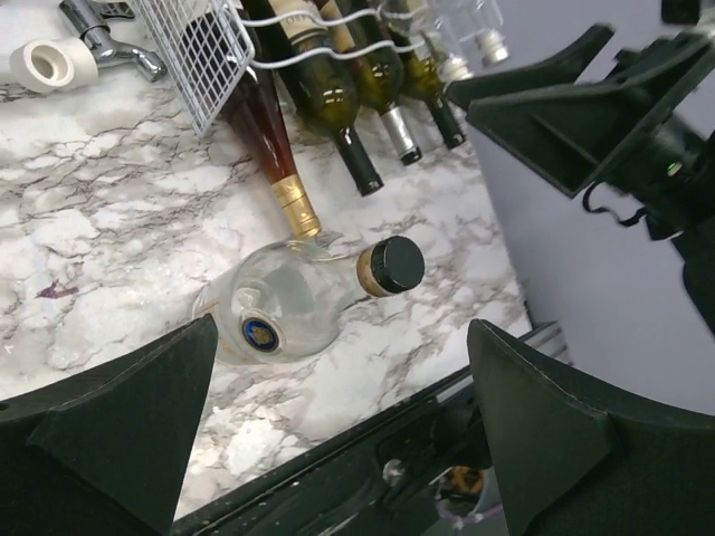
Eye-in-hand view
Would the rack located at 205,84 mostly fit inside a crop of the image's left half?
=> yes
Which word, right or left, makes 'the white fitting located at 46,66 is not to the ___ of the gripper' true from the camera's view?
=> right
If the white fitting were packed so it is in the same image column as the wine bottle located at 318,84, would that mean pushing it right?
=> yes
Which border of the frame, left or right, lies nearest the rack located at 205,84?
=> left
